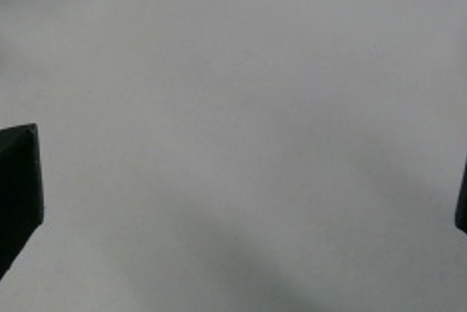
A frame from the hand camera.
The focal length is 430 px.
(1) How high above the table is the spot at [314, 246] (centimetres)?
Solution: 0.0
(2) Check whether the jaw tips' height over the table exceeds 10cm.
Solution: no
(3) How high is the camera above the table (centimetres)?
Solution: 16.4
